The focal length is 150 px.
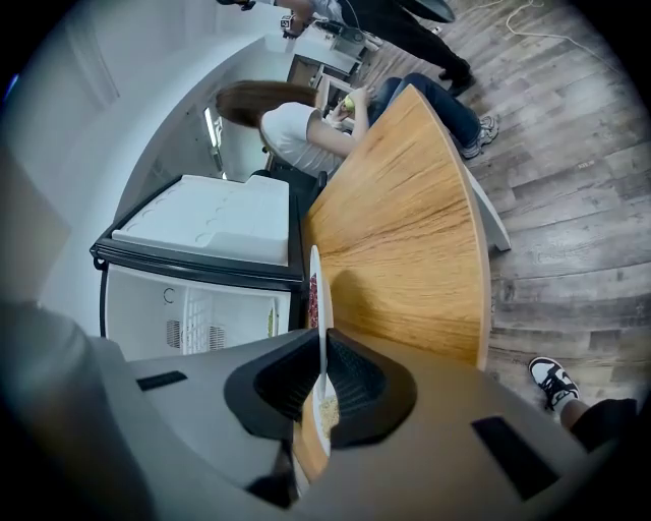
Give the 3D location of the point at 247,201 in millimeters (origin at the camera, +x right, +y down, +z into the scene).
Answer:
(-223, -157, 401)

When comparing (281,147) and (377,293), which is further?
(281,147)

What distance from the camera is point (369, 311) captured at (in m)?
0.15

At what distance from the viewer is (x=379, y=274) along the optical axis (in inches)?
5.88

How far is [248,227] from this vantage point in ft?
0.82

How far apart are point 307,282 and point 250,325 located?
1.014ft

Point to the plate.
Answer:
(316, 290)

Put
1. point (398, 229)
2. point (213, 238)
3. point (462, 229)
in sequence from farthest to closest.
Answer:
point (213, 238) → point (398, 229) → point (462, 229)

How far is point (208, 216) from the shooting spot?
0.31 metres

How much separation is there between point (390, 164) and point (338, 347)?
0.592 feet

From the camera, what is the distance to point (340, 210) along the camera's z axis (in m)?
0.26

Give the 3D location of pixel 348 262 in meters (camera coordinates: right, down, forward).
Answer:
(0.031, 0.007, 0.208)

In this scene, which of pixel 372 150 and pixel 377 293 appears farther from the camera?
pixel 372 150

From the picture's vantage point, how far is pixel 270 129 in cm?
44.9

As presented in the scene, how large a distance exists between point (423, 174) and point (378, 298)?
121 millimetres

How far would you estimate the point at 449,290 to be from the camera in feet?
0.28

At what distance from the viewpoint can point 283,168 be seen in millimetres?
1161

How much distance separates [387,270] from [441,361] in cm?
8.8
